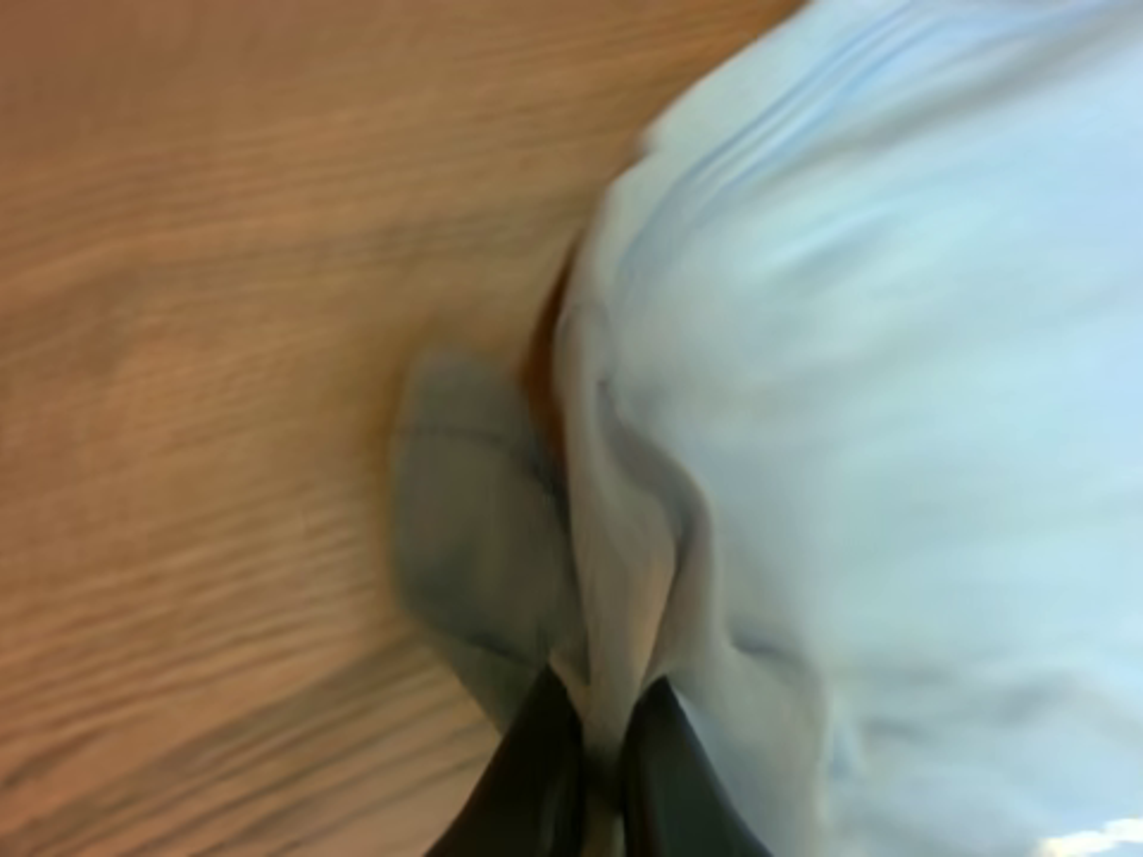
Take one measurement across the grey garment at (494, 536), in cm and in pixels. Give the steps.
True size ≈ 4.2 cm
Endpoints: (397, 550), (567, 527)
Size in pixels = √((567 − 397)² + (550 − 527)²) = 172 px
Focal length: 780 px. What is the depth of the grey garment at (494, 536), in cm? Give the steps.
Depth = focal length × true size ÷ size in pixels = 780 × 4.2 ÷ 172 = 19.0 cm
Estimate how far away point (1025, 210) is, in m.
0.207
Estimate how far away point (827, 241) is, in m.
0.199
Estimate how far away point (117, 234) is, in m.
0.175
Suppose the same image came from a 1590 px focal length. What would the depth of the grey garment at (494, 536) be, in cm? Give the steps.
Depth = focal length × true size ÷ size in pixels = 1590 × 4.2 ÷ 172 = 38.8 cm
